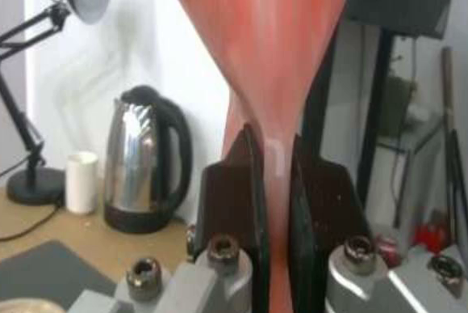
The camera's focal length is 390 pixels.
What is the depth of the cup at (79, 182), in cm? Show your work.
Real size: about 6.7 cm
Edge pixels: (65, 182), (96, 182)
Size in pixels = 96 - 65 = 31 px
Depth = focal length * real size / size in pixels = 390 * 6.7 / 31 = 84.3 cm
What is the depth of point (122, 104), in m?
0.855
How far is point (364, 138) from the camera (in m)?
1.360
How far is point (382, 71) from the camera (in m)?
1.293
